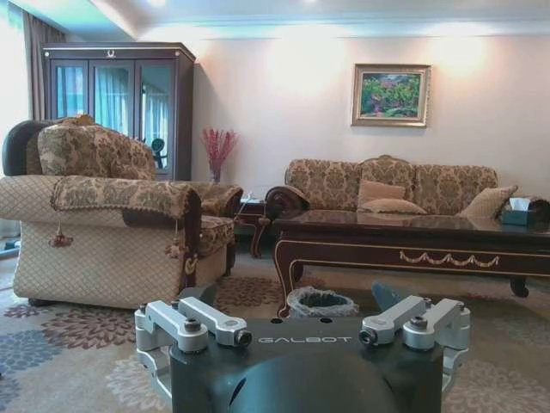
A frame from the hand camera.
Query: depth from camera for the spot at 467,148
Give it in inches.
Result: Estimated at 140.1 in.
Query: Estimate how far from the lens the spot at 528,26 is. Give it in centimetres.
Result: Maybe 341.8 cm.
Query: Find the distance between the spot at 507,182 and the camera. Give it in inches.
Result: The depth is 137.9 in.
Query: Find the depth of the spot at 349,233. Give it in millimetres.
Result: The depth is 1644 mm.
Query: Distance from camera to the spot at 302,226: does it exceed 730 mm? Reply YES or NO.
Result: YES
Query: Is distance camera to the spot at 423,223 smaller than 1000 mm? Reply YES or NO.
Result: NO
